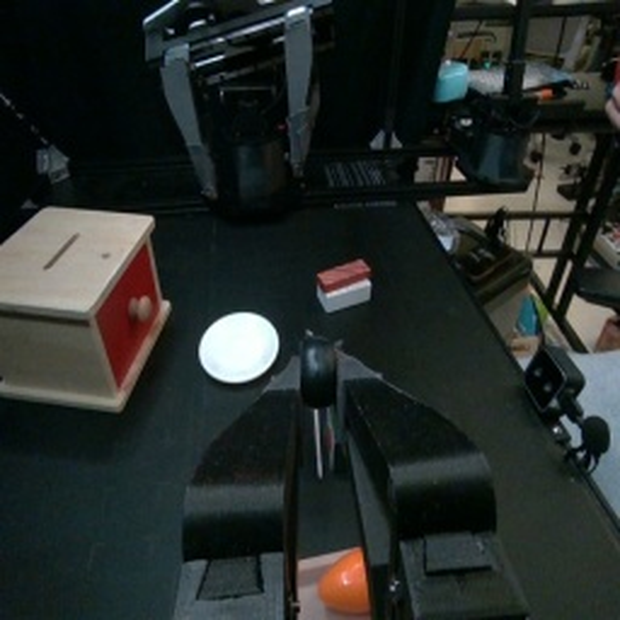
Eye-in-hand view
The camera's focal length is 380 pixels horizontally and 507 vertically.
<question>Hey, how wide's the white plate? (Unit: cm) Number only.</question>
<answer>9.6</answer>
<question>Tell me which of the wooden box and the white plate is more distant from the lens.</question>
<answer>white plate</answer>
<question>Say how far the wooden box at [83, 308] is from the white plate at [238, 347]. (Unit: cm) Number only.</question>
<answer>18.0</answer>
